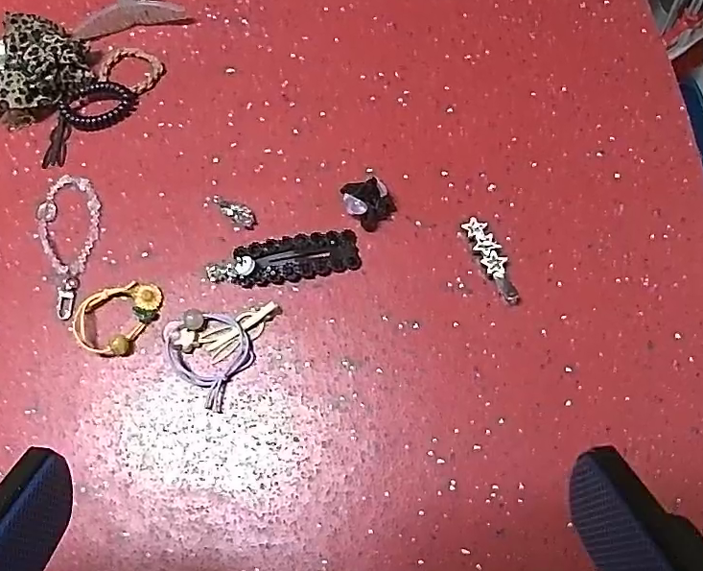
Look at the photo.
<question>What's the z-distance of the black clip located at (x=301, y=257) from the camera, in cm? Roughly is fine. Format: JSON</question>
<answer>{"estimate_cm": 38}</answer>
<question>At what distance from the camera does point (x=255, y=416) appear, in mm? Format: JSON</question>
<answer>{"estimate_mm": 351}</answer>
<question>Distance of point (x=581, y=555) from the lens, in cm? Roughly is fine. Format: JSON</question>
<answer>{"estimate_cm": 31}</answer>
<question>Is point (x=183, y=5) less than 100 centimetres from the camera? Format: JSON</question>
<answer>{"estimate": true}</answer>
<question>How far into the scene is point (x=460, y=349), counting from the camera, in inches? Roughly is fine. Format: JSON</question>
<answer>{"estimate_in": 14}</answer>
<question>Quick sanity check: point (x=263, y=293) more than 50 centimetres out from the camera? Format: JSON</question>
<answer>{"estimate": false}</answer>
